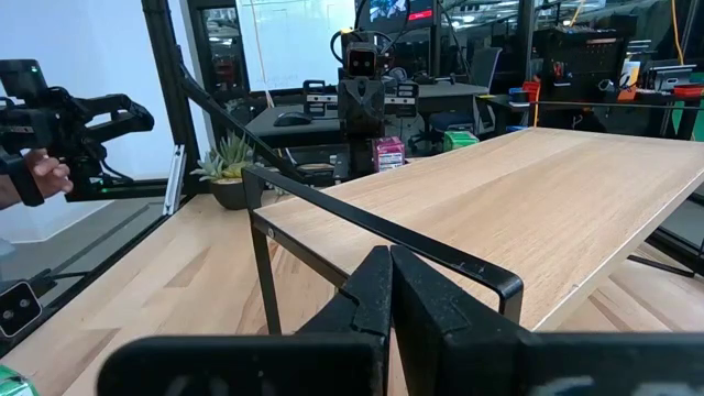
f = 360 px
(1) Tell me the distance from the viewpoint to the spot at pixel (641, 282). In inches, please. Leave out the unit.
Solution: 15.4
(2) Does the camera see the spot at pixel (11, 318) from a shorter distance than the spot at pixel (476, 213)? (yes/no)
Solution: No.
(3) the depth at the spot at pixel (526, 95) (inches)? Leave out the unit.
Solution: 100.5
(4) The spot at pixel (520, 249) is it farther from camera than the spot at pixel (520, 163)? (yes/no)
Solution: No.
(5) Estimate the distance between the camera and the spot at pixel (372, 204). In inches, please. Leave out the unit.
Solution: 10.2
